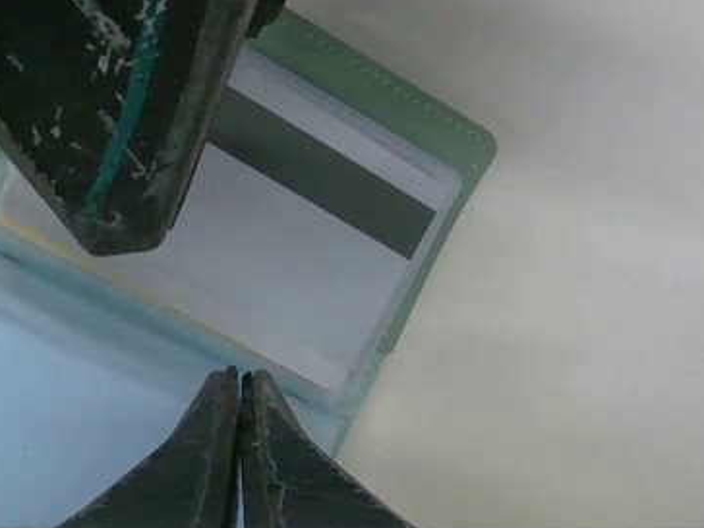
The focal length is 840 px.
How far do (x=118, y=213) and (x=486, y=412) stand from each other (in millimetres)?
133

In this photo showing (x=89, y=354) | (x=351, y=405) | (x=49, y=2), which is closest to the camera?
(x=49, y=2)

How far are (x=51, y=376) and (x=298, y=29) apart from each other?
0.312ft

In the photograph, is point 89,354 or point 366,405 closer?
point 89,354

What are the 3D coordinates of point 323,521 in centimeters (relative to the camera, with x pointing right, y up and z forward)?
(-0.3, -2.5, 8.1)

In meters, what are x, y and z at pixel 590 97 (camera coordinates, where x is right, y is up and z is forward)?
(0.059, 0.042, 0.222)

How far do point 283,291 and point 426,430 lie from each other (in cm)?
5.2

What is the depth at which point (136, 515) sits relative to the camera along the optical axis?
0.081 metres

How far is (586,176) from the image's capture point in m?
0.222

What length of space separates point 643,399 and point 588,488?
1.09 inches

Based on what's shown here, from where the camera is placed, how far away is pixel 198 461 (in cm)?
9.7

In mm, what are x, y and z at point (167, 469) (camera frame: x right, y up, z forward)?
(-22, -24, 95)

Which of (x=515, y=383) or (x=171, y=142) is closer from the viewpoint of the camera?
(x=171, y=142)

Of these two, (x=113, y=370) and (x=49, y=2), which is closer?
(x=49, y=2)

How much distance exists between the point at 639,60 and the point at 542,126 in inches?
1.28

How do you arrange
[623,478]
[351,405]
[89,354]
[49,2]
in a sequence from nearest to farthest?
[49,2] < [89,354] < [351,405] < [623,478]

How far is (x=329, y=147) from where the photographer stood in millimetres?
190

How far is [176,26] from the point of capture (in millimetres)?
85

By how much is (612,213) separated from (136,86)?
16.2 centimetres

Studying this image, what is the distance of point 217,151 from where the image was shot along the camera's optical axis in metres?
0.182

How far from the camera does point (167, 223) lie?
109mm

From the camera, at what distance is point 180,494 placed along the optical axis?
0.087 metres

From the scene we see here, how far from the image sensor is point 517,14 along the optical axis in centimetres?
21.4
